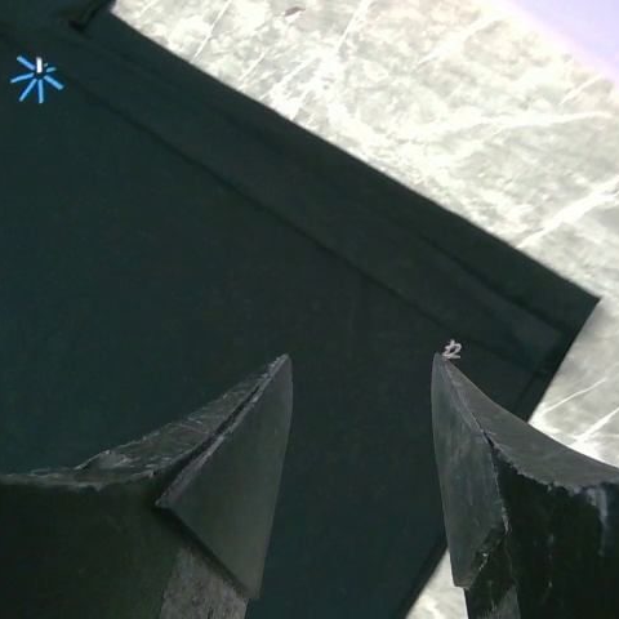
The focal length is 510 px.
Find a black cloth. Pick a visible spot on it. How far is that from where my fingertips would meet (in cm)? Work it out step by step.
Where the fingertips would meet: pixel (359, 369), depth ≈ 14.9 cm
Black cloth: pixel (163, 237), depth ≈ 36.6 cm
Ahead = object depth - fingertip depth = 36.6 - 14.9 = 21.7 cm
Right of the fingertips ≈ -15.0 cm
Down from the fingertips ≈ -6.8 cm
Total distance = sqrt(ahead^2 + right^2 + down^2) = sqrt(21.7^2 + (-15.0)^2 + (-6.8)^2) = 27.2 cm
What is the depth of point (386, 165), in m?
0.347
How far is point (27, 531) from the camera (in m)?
0.044
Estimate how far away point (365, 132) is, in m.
0.353
